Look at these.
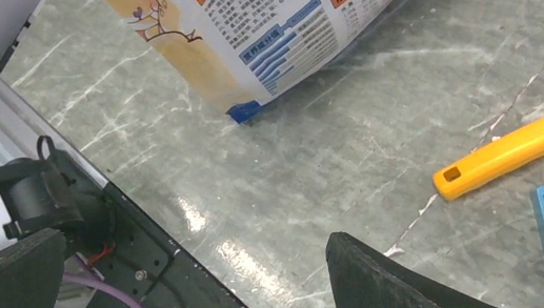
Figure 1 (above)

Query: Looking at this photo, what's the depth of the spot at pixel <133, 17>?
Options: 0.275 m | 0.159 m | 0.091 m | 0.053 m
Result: 0.275 m
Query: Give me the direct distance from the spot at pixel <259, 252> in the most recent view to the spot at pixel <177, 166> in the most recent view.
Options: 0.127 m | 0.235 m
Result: 0.127 m
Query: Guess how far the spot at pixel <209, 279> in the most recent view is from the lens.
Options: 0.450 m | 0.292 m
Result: 0.450 m
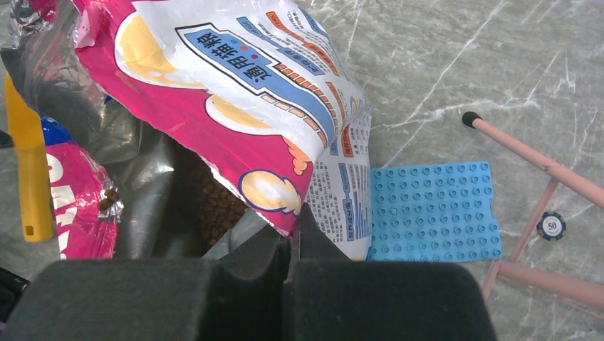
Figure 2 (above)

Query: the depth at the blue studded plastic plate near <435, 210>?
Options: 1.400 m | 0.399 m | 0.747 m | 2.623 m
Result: 0.399 m
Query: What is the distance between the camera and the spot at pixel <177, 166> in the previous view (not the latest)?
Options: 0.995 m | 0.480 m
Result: 0.480 m
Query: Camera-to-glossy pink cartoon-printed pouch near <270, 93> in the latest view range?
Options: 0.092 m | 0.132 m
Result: 0.132 m
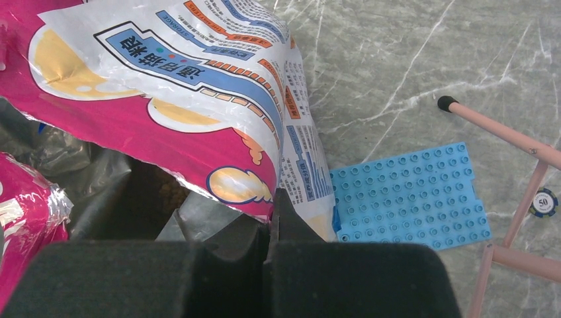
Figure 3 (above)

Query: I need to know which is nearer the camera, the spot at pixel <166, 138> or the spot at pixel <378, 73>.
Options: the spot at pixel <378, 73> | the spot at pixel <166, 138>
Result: the spot at pixel <166, 138>
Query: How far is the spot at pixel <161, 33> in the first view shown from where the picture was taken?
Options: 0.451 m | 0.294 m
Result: 0.294 m
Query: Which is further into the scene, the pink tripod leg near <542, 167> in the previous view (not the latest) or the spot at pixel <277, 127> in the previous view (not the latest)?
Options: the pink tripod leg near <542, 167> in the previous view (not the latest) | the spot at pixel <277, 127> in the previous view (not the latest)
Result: the pink tripod leg near <542, 167> in the previous view (not the latest)
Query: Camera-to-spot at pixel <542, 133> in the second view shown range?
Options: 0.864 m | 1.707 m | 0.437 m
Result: 0.437 m
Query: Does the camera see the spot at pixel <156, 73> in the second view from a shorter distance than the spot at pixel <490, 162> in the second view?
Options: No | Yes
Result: Yes
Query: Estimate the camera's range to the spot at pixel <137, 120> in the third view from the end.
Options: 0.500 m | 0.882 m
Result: 0.500 m
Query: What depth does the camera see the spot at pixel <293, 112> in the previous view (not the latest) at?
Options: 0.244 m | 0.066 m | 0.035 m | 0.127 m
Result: 0.127 m
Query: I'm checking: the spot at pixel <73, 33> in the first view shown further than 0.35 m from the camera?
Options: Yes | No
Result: Yes
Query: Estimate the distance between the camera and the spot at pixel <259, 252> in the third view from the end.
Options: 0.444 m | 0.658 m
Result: 0.444 m
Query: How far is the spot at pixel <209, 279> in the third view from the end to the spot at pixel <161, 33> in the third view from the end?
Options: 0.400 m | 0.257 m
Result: 0.257 m
